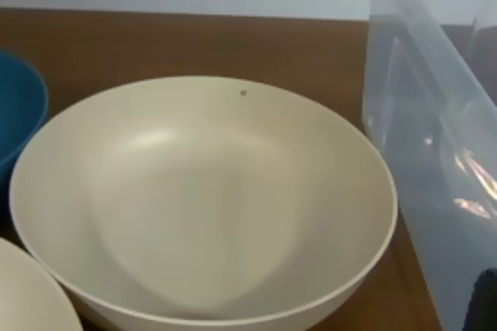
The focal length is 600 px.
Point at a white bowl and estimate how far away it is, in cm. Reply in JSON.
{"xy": [207, 194], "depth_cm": 37.3}
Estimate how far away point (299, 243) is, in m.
0.333
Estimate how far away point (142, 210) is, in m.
0.360
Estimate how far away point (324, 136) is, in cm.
36.4
